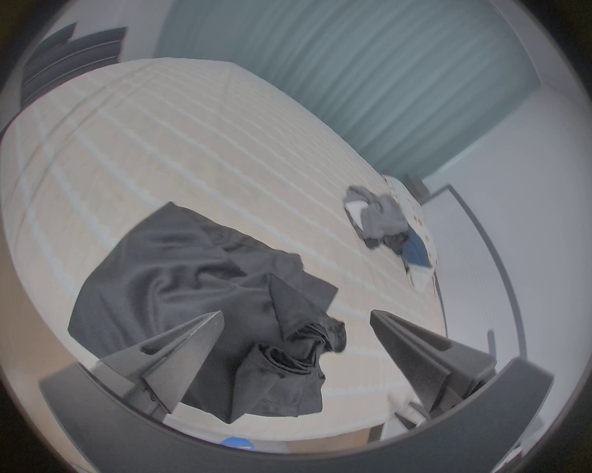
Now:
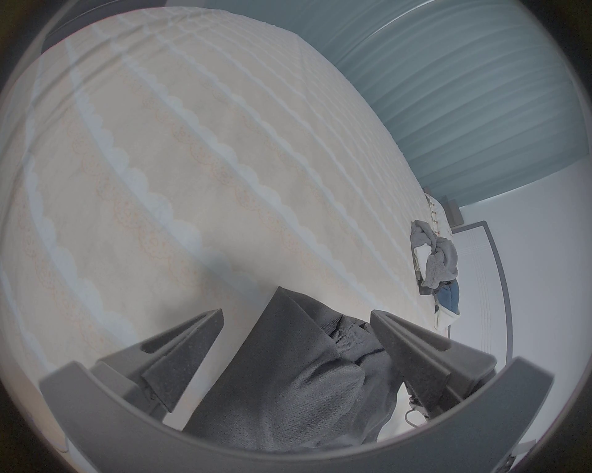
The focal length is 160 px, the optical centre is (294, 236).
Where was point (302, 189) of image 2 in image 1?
[200, 162]
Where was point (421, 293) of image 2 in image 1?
[369, 247]
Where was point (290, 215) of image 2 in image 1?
[188, 175]
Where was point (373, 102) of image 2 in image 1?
[315, 104]
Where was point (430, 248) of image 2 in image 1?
[365, 203]
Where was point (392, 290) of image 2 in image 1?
[308, 232]
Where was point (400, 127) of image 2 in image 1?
[345, 121]
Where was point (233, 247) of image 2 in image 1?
[150, 189]
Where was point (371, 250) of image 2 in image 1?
[271, 198]
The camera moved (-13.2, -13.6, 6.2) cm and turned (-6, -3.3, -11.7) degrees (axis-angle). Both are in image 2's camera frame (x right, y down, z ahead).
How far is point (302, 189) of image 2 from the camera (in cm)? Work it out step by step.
Same point in image 1: (200, 162)
Lens distortion: too large to triangulate
Depth ≈ 18.0 cm
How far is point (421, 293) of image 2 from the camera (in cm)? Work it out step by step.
Same point in image 1: (369, 247)
Lens distortion: too large to triangulate
Depth ≈ 38.2 cm
